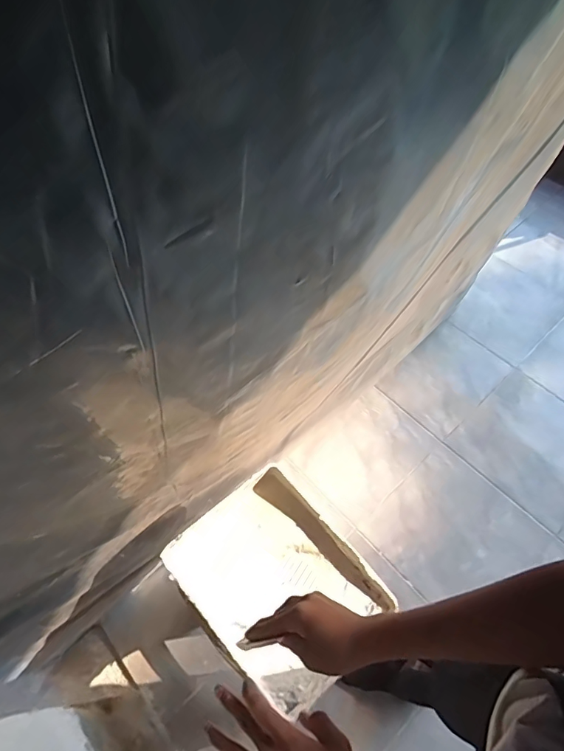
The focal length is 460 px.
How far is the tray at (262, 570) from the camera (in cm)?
85.5
